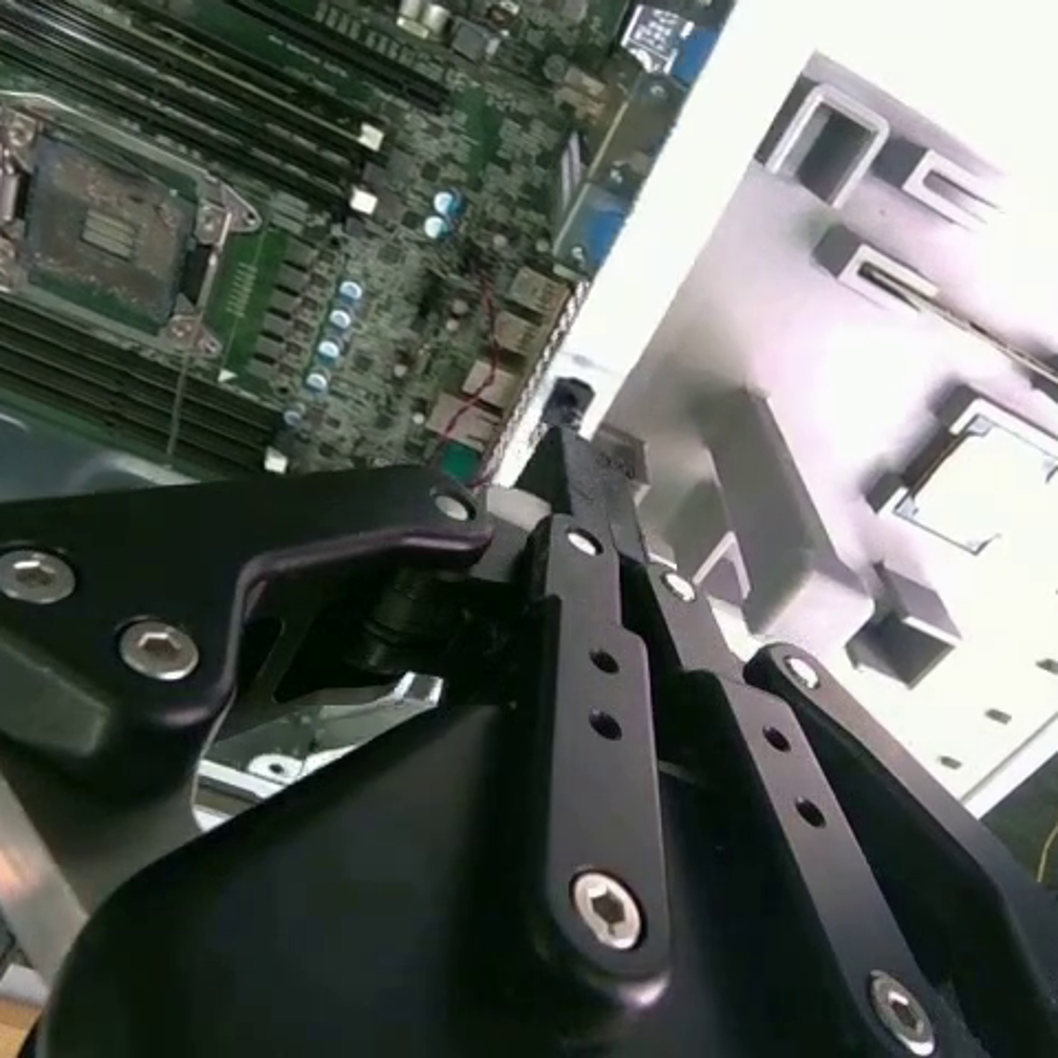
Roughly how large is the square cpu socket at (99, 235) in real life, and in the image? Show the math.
Actual size: about 5.9 cm
Opposite edges: (27, 208), (182, 266)
Apparent size = sqrt((182 - 27)^2 + (266 - 208)^2) = 165 px
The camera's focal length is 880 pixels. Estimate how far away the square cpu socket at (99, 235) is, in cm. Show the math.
Distance = focal length * actual size / apparent size = 880 * 5.9 / 165 = 31.5 cm
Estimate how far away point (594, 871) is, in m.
0.067
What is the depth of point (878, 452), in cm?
38.1
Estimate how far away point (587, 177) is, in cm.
21.3
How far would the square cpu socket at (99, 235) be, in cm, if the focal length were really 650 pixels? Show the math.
Distance = focal length * actual size / apparent size = 650 * 5.9 / 165 = 23.2 cm
